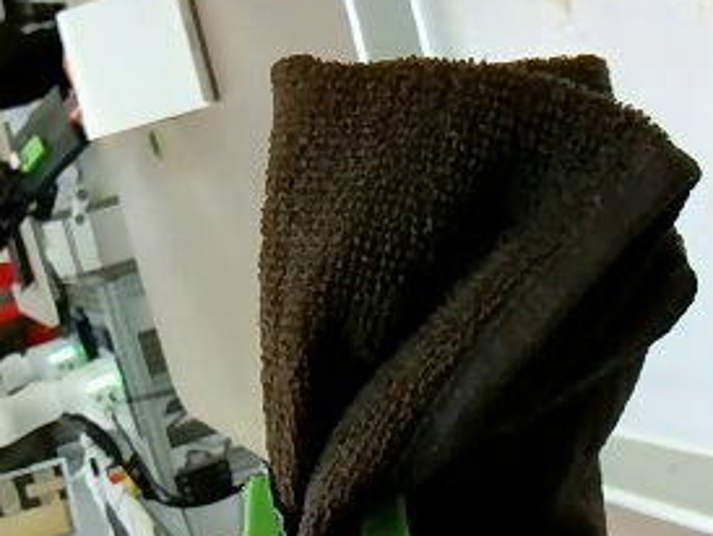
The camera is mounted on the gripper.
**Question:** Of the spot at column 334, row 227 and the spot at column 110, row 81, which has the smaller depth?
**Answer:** the spot at column 334, row 227

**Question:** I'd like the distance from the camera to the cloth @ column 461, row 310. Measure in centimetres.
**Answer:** ~12.2 cm

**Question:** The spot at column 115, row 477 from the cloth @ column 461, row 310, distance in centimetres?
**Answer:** ~270.0 cm

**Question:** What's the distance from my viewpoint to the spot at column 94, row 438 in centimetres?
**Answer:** ~277.6 cm

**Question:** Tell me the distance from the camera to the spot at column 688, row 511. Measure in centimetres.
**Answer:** ~31.7 cm

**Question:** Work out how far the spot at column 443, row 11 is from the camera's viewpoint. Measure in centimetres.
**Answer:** ~40.7 cm

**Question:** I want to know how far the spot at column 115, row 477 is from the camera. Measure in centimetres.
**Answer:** ~265.7 cm

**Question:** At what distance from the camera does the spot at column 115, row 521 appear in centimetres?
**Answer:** ~289.4 cm

